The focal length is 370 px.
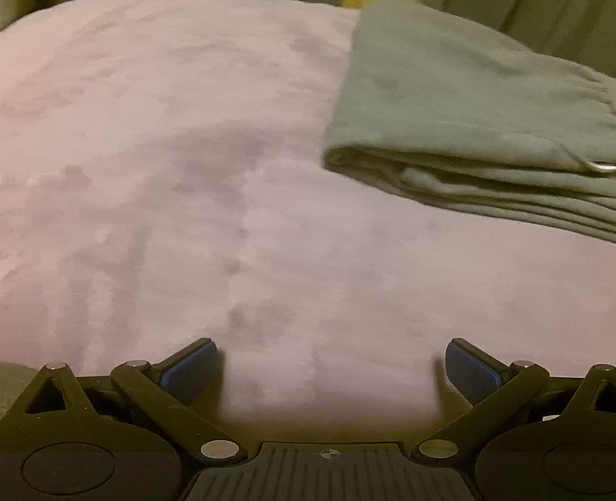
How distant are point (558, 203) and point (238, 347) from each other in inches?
8.50

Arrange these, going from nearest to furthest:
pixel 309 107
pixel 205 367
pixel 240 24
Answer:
pixel 205 367, pixel 309 107, pixel 240 24

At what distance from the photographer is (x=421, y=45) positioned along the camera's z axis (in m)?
0.255

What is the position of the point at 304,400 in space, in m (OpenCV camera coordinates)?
(-0.002, 0.061, 0.142)

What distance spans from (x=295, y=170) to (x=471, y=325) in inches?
5.50

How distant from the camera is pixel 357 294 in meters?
0.178

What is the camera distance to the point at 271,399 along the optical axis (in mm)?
141

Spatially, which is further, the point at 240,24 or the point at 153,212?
the point at 240,24

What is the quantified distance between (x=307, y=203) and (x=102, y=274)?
0.397 ft

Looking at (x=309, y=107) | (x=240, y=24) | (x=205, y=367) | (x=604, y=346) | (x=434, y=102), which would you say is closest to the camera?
(x=205, y=367)

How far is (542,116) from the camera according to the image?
8.70 inches

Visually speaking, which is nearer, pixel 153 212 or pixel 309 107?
pixel 153 212

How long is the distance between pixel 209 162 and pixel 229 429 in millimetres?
164

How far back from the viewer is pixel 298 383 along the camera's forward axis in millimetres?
146

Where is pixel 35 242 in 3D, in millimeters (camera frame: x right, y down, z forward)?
(-165, -6, 180)

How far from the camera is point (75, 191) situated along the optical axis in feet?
0.684

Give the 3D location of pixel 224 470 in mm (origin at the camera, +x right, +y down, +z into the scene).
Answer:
(-15, 38, 56)

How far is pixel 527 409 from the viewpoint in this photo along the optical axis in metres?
0.074

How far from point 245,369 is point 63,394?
8.4cm

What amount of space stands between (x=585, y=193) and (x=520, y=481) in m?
0.236

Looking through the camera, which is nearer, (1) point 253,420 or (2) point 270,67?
(1) point 253,420

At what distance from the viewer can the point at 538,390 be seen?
0.077m

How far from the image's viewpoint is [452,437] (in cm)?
6.4
